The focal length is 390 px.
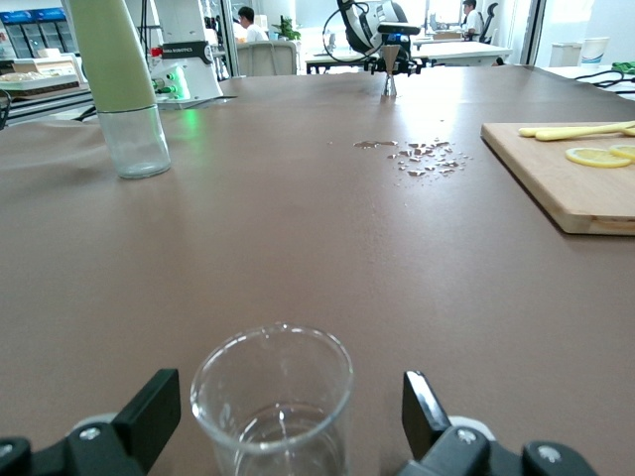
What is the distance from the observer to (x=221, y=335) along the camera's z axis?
0.221m

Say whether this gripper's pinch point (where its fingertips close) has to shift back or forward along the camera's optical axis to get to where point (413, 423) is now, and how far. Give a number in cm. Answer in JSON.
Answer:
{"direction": "back", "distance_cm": 3.1}

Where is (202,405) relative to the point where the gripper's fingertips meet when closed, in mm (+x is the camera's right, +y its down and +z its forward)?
(-42, 15, 9)

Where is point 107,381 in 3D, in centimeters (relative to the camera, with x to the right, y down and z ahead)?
(-10.9, 7.3, 19.5)

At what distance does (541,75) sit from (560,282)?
116.6 centimetres

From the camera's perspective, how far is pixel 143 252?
1.030 feet

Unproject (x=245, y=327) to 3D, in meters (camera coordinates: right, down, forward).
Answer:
(-0.044, 0.052, 0.226)

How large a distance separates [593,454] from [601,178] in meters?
0.292

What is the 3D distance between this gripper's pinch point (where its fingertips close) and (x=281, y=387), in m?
0.026

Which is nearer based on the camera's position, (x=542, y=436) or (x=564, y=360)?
(x=542, y=436)

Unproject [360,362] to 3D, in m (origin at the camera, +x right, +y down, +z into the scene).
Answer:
(0.021, 0.063, 0.198)

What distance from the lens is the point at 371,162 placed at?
496 mm

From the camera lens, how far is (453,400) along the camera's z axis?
174mm

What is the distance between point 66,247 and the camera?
1.084ft

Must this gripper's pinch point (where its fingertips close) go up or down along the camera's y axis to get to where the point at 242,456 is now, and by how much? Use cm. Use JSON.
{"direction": "down", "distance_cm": 2.6}

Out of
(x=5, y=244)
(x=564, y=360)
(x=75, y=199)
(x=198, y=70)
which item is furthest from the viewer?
(x=198, y=70)

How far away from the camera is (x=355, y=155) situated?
527 millimetres

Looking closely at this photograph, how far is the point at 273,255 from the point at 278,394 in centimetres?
13.3

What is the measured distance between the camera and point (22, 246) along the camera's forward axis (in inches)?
13.27

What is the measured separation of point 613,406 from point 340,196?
280 mm

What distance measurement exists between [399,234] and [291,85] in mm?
1084

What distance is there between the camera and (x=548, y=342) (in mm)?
202

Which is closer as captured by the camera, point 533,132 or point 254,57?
point 533,132

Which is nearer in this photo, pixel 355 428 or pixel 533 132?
pixel 355 428

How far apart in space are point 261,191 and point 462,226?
0.214m

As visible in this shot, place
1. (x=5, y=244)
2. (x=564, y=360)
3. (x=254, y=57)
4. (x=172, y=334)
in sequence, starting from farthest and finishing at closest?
1. (x=254, y=57)
2. (x=5, y=244)
3. (x=172, y=334)
4. (x=564, y=360)

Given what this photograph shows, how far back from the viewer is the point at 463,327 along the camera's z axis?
0.216 metres
